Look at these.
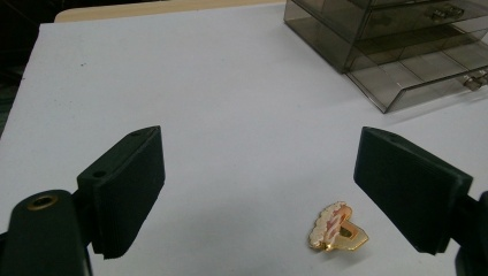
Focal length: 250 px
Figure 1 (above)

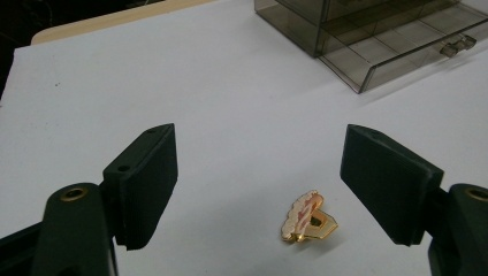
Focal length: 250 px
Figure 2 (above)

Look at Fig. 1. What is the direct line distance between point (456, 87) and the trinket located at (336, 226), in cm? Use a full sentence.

The estimated distance from the trinket located at (336, 226) to point (456, 87) is 21.3 centimetres.

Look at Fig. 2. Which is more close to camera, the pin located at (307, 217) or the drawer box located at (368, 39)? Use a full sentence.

Looking at the pin located at (307, 217) and the drawer box located at (368, 39), the camera sits closer to the pin.

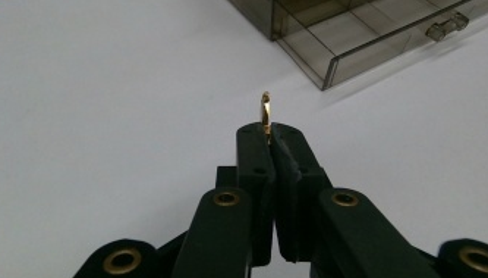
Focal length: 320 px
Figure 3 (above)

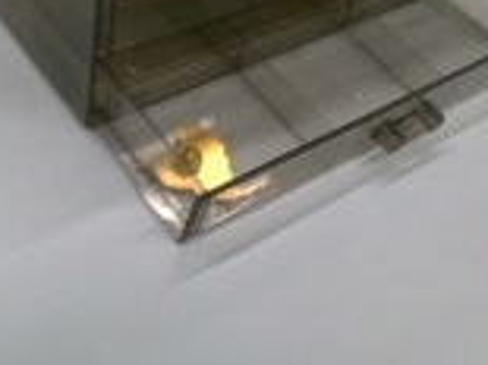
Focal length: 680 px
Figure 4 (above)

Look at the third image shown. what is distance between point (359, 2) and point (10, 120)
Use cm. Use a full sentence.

The real-world distance between point (359, 2) and point (10, 120) is approximately 29.7 centimetres.

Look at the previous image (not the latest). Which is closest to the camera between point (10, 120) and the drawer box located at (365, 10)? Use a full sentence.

Of point (10, 120) and the drawer box located at (365, 10), the lower depth value goes to point (10, 120).

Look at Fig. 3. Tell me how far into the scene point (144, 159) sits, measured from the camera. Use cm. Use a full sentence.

Along the camera's viewing axis, point (144, 159) is 20.5 centimetres out.

